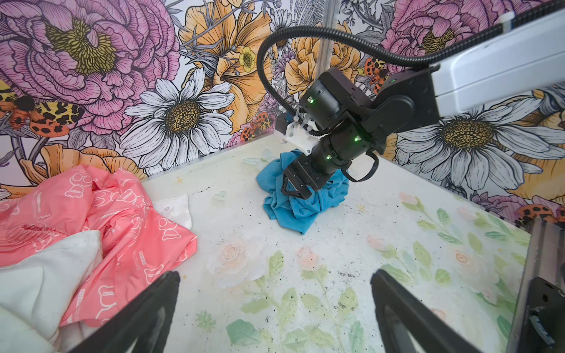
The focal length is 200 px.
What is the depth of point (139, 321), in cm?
6.5
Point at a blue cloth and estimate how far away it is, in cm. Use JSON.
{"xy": [295, 212], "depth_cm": 44.0}
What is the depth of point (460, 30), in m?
0.493
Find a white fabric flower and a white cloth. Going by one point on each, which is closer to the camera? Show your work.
White fabric flower: pixel (181, 125), depth ≈ 58.2 cm
White cloth: pixel (171, 209), depth ≈ 46.6 cm
Comparison: 46.6 < 58.2
Closer: white cloth
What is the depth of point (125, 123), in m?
0.495
